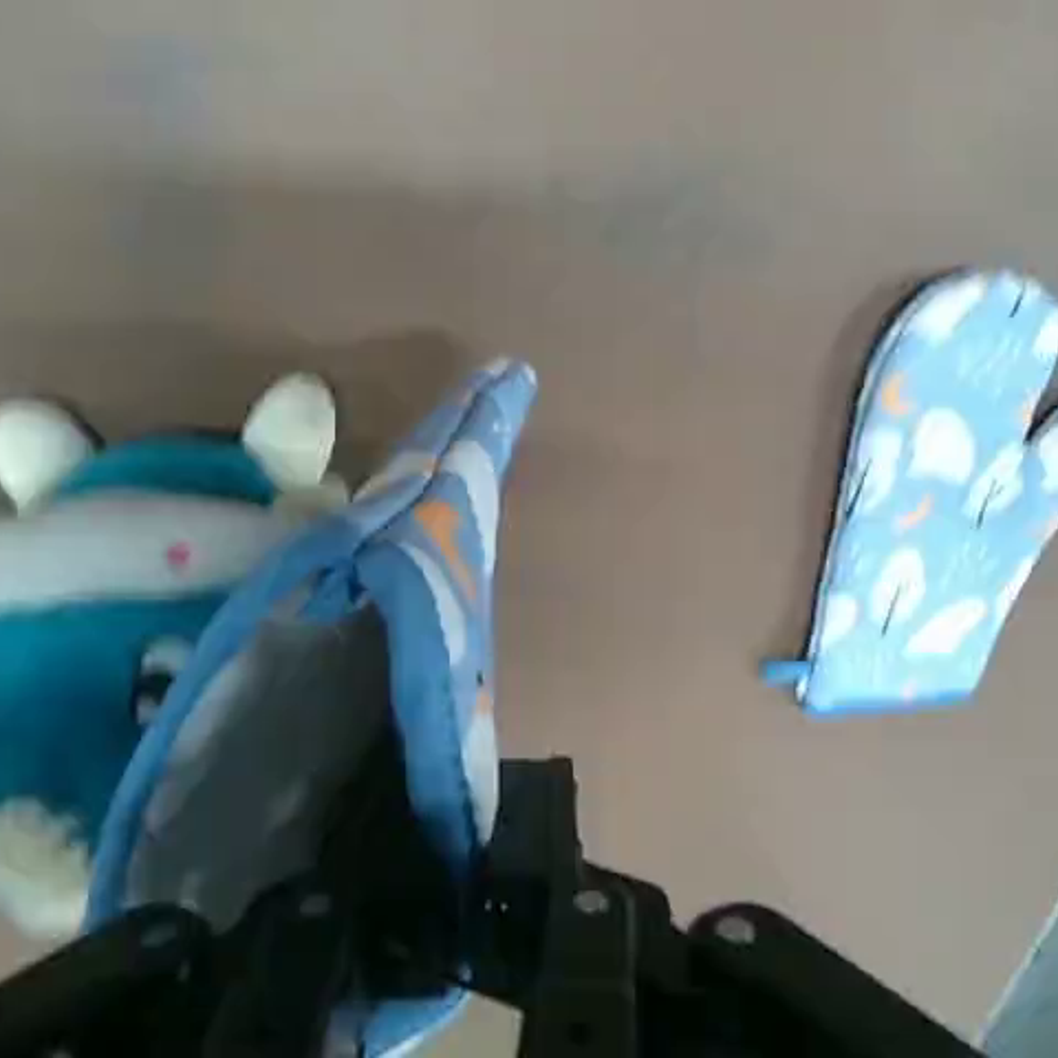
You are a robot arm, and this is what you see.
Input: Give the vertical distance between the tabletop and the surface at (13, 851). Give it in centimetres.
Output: 19.6 centimeters
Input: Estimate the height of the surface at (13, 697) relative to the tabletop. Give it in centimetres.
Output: 17.4 centimeters
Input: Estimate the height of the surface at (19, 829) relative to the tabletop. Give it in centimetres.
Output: 19.5 centimeters
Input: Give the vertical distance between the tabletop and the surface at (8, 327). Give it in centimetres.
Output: 0.0 centimeters
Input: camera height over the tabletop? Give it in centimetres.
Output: 36.9 centimeters
